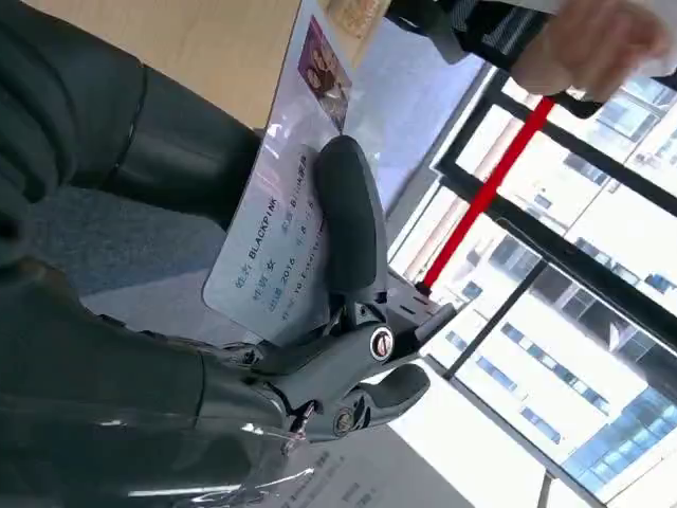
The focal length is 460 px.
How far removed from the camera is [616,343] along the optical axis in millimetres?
3336

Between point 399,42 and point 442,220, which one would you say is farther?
point 442,220

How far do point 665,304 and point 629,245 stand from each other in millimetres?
456

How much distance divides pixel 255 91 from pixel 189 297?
1782 millimetres

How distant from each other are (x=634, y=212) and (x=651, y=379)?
126.6 centimetres

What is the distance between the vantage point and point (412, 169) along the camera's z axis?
11.361 ft

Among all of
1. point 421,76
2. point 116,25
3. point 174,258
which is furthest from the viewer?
point 421,76

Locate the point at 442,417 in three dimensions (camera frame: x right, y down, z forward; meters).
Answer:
(0.802, 1.257, 3.480)

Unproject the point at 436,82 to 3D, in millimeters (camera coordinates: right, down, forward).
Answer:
(614, -1078, 2853)

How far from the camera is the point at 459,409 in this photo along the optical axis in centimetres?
371.9

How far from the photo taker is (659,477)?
336.5 cm

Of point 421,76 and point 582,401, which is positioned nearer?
point 421,76

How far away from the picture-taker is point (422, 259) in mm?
3941

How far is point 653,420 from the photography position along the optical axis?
10.835 feet

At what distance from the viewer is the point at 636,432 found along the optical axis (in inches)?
132.89

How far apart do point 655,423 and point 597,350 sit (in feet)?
2.16

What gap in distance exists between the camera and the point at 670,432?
326.8 centimetres

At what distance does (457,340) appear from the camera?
12.783 feet

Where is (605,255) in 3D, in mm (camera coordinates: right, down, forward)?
(1863, 11, 3130)

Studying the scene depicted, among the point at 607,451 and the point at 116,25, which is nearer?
the point at 116,25

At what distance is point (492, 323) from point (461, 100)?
1788 millimetres

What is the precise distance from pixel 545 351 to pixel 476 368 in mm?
589

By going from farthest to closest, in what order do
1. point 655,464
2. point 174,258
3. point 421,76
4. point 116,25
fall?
1. point 655,464
2. point 421,76
3. point 174,258
4. point 116,25
